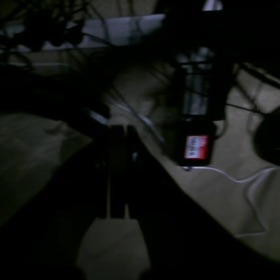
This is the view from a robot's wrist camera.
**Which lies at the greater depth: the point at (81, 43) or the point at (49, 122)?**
point at (49, 122)

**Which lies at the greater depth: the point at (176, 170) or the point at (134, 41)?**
point at (176, 170)

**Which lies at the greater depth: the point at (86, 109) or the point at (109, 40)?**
point at (86, 109)

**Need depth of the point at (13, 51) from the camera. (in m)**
0.452

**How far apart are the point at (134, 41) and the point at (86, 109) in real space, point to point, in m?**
0.191

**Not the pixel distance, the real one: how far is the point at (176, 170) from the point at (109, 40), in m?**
0.363

